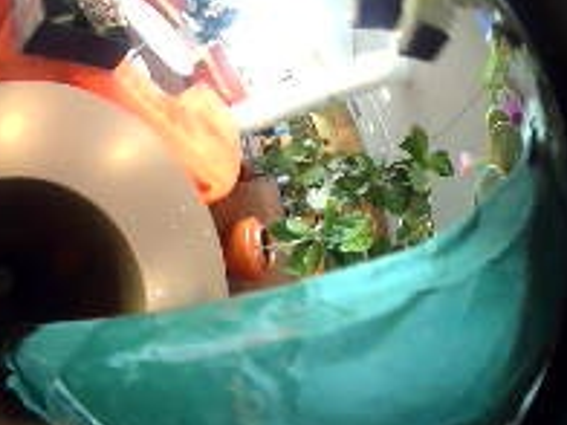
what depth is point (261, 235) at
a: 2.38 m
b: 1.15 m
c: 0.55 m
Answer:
a
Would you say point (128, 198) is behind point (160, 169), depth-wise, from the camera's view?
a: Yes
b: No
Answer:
b
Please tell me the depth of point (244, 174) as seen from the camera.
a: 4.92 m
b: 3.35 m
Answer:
b
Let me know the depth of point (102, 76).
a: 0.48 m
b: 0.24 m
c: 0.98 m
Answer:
a
